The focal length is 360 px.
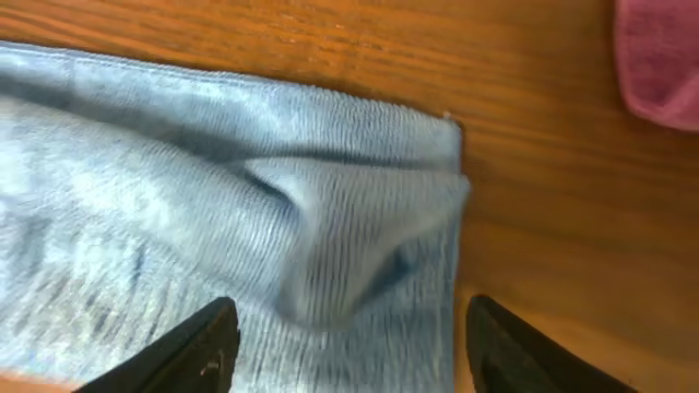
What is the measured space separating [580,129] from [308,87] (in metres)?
0.11

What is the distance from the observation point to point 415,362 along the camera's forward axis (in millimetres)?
129

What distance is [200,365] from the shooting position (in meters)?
0.08

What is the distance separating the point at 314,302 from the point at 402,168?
0.06 m

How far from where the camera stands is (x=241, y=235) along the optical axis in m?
0.13

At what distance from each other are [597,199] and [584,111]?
0.116 ft

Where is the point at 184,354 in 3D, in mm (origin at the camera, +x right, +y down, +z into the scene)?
(-33, 32, 71)

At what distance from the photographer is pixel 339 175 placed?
0.12 meters

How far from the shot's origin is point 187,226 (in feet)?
0.42

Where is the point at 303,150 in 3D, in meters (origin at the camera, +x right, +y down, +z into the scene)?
(-0.017, -0.018, 0.141)

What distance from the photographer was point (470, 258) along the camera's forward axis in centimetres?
14.0

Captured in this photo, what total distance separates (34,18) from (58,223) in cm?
10.0

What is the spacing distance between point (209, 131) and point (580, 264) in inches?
6.31

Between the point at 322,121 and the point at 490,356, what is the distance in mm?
98

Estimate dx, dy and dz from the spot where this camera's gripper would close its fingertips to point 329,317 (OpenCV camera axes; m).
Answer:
(-0.006, 0.006, 0.025)

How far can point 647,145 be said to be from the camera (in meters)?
0.14

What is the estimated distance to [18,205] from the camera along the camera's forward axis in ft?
0.48

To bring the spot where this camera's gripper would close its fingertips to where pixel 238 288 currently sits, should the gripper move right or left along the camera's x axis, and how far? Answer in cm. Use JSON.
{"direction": "left", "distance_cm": 3.9}

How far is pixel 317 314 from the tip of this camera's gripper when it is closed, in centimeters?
2.6

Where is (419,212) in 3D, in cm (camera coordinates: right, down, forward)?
(2.6, 0.6, 12.5)

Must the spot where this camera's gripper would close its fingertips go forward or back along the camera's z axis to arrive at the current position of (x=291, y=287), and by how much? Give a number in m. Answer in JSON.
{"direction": "forward", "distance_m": 0.026}

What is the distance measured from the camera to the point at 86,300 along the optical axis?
0.484 feet
